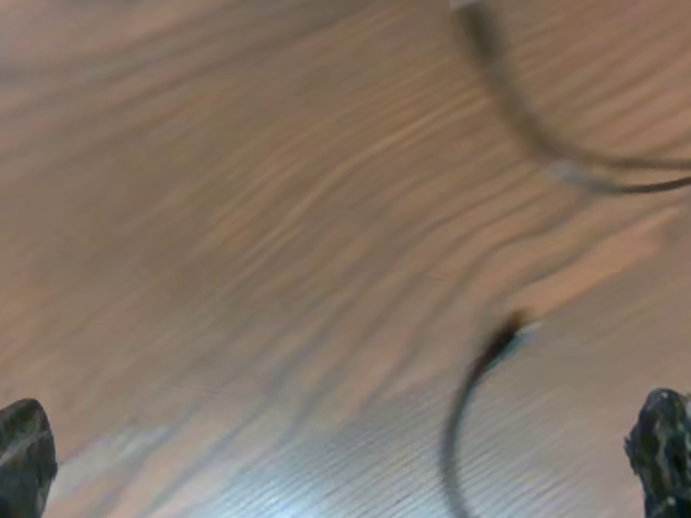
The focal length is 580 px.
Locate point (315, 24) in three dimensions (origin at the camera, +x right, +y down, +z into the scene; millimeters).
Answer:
(-17, -128, 312)

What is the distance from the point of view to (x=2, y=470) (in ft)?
0.253

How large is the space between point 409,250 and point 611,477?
163 millimetres

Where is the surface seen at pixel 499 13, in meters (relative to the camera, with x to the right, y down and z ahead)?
(0.083, -0.133, 0.313)

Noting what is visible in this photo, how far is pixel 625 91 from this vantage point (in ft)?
1.028

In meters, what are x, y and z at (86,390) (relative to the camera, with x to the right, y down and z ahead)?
(-0.142, 0.072, 0.314)

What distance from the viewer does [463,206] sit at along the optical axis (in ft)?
1.029

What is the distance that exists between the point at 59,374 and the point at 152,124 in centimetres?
14.6

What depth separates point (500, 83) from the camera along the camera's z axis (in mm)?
313

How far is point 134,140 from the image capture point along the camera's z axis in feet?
1.026

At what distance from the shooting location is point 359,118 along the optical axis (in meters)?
0.313

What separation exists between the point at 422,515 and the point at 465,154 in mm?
196

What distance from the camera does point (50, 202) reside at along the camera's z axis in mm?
313

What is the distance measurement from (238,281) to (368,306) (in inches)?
2.83

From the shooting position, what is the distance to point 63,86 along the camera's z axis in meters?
0.312

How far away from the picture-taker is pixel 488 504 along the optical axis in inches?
12.43

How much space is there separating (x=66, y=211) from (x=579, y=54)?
0.292 meters

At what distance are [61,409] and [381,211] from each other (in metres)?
0.206
